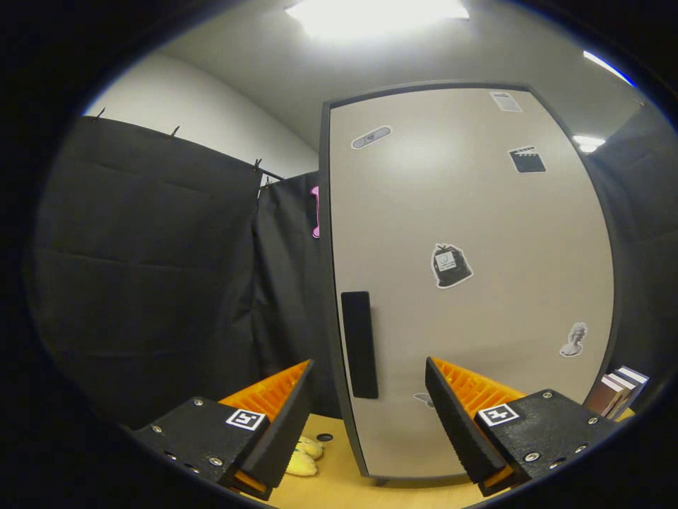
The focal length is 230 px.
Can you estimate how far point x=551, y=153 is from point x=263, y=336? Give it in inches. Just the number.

50.9

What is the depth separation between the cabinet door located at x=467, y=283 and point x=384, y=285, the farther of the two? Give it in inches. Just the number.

1.5

